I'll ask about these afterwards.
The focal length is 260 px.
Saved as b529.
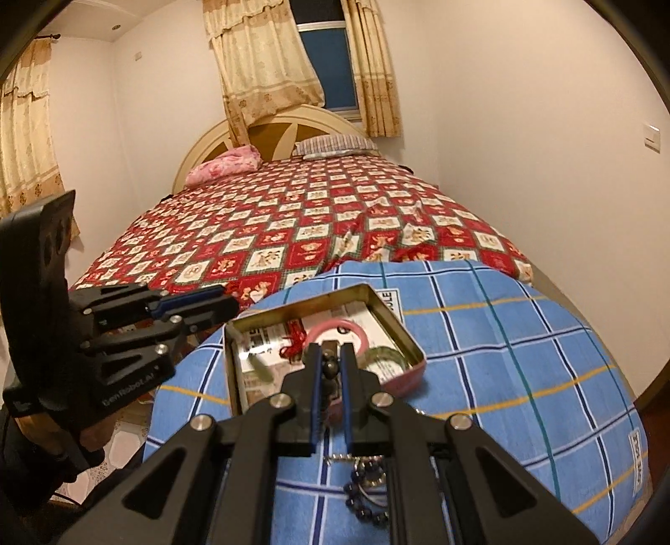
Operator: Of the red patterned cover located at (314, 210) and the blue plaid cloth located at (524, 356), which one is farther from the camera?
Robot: red patterned cover
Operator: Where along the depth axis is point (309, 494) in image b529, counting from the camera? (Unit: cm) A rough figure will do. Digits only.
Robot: 17
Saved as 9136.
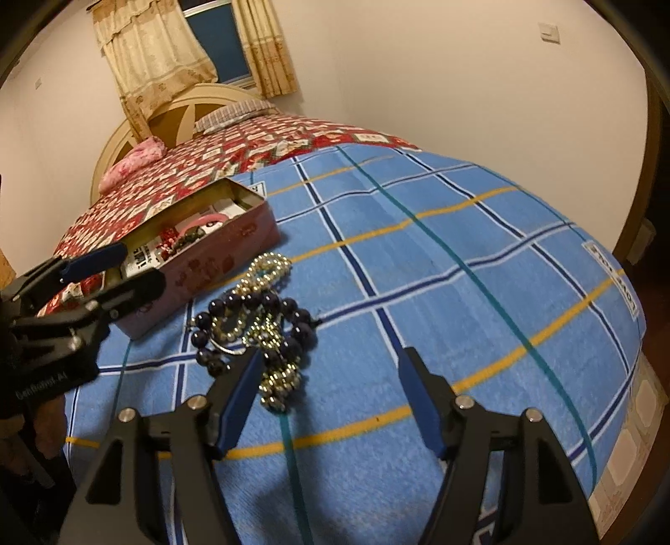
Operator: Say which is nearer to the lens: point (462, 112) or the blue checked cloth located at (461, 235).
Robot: blue checked cloth located at (461, 235)
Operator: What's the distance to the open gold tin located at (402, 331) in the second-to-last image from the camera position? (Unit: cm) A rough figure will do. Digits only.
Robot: 27
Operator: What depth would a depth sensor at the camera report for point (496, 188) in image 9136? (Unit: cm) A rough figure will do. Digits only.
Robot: 23
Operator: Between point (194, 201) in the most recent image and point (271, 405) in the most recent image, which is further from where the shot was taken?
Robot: point (194, 201) in the most recent image
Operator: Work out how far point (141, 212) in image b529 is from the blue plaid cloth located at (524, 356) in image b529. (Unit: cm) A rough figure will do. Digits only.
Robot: 299
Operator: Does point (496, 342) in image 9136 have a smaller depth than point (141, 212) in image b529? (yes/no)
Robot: Yes
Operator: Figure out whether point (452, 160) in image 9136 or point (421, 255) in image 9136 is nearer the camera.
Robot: point (421, 255) in image 9136
